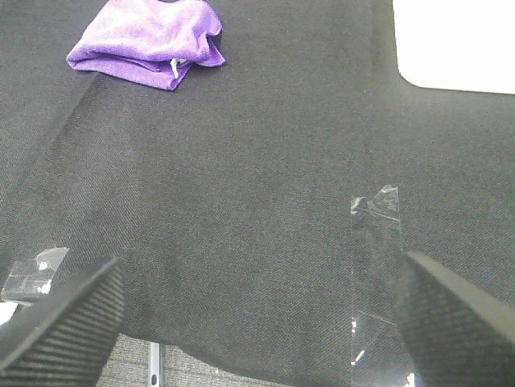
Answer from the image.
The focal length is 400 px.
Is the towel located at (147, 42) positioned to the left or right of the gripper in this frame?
left
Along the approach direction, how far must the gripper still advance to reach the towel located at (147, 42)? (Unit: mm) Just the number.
379
